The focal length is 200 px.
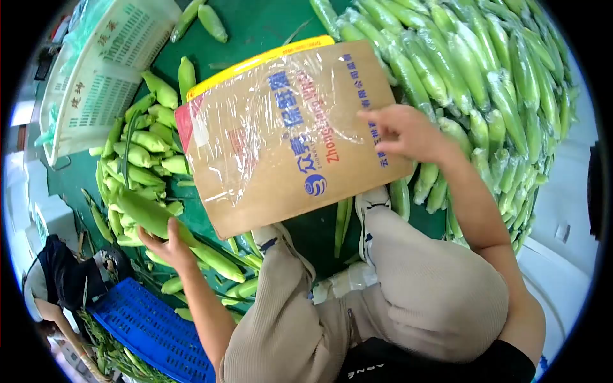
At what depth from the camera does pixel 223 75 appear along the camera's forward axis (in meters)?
0.41

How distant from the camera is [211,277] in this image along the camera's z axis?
614mm

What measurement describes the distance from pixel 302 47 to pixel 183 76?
1.201ft

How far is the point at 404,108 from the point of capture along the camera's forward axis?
0.923ft

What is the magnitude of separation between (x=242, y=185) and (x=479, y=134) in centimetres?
56.1

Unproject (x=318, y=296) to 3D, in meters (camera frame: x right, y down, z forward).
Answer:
(0.044, 0.332, 0.555)

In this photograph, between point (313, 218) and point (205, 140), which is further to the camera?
point (313, 218)

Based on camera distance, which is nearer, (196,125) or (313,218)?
(196,125)

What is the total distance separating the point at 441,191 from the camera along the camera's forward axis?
48.9 centimetres

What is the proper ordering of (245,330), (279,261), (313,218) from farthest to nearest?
(313,218)
(279,261)
(245,330)

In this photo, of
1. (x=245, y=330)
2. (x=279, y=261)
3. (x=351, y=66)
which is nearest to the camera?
(x=245, y=330)

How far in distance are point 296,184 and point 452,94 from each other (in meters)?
0.43

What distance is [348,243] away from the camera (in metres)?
0.60

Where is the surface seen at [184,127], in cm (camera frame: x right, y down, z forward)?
(-23.9, -12.8, 32.6)

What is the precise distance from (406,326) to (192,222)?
0.65 metres

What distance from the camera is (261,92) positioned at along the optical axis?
319 millimetres

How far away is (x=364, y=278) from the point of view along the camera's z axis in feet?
1.76

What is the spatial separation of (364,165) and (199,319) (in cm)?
45.2

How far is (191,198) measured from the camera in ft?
1.87

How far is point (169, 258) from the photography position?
297 mm

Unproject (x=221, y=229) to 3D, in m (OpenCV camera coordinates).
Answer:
(-0.168, 0.077, 0.370)

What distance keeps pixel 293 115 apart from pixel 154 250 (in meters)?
0.37

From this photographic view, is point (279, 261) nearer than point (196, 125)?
No
